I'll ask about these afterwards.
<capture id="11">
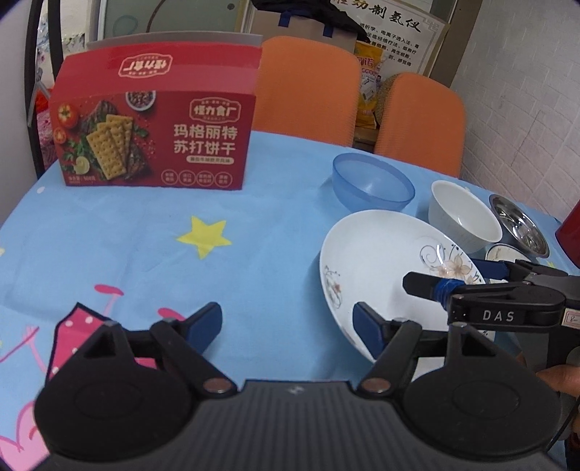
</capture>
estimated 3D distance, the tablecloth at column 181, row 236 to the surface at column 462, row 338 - 22 cm
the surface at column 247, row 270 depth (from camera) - 22 cm
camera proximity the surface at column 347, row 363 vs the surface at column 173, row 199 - the surface at column 347, row 363
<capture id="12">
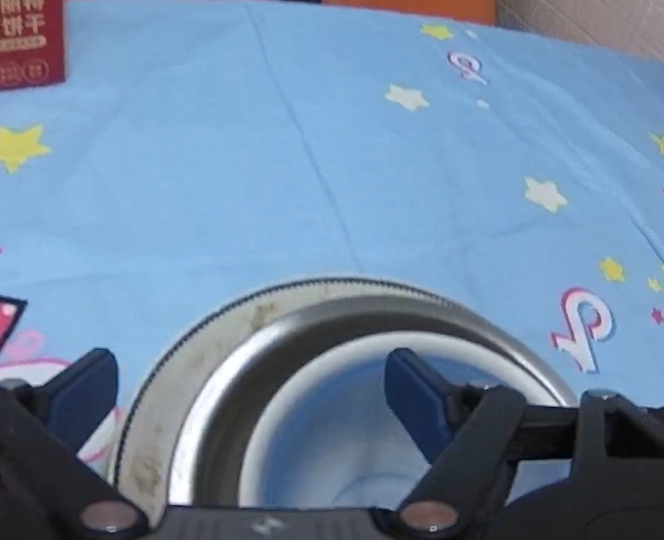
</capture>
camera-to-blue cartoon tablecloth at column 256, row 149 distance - 33 cm
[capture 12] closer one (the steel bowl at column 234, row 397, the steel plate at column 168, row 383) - the steel bowl
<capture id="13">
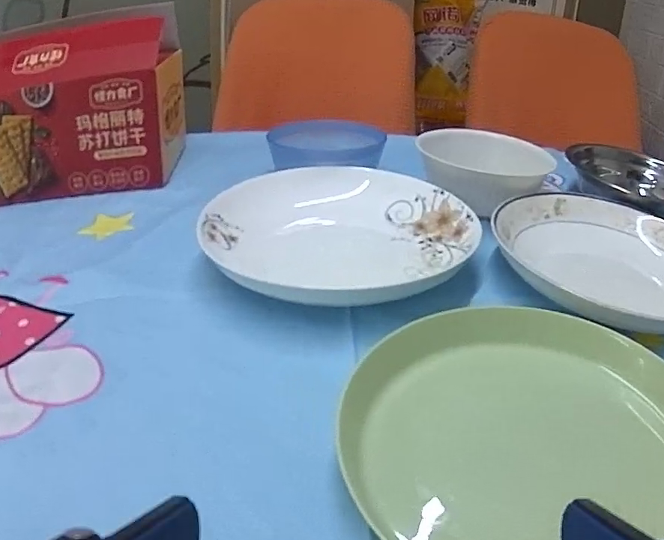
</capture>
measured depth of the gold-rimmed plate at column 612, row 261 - 37 cm
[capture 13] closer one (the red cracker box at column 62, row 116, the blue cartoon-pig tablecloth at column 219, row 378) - the blue cartoon-pig tablecloth
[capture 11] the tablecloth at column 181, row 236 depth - 22 cm
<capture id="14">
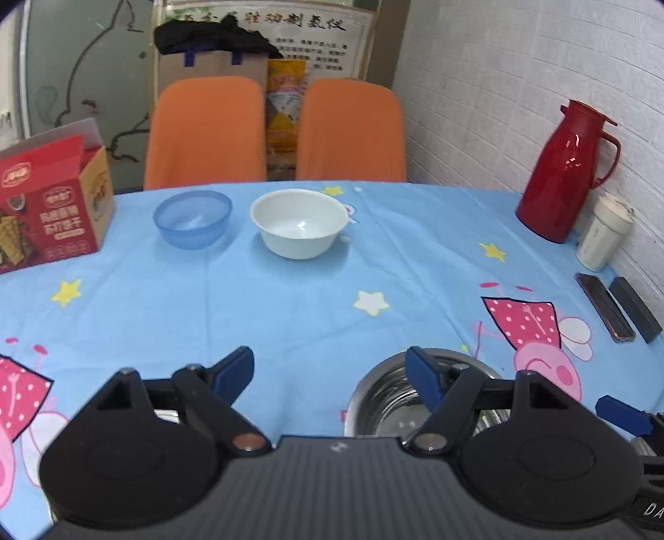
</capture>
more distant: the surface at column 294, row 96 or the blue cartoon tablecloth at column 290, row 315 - the surface at column 294, row 96
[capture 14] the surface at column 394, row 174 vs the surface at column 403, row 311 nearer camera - the surface at column 403, row 311
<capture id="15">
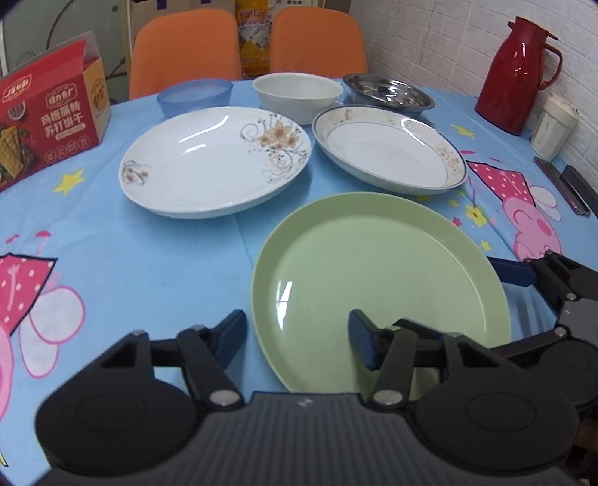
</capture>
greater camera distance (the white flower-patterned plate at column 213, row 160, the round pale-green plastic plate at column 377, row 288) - the white flower-patterned plate
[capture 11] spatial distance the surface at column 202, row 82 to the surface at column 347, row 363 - 26 cm
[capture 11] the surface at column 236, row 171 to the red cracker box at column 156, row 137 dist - 9 cm
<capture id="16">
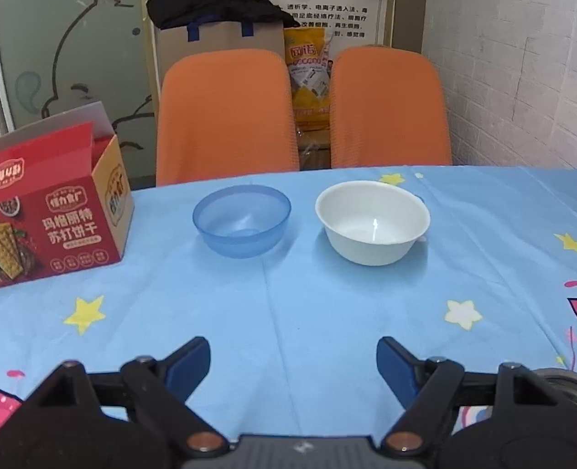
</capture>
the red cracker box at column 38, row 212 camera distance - 28 cm
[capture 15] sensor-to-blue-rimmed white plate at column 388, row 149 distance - 31 cm
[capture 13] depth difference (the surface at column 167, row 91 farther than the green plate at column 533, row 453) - 25 cm
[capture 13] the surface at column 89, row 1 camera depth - 138 cm
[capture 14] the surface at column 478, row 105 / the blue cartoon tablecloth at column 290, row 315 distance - 88 cm
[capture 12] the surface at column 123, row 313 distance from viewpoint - 23 cm
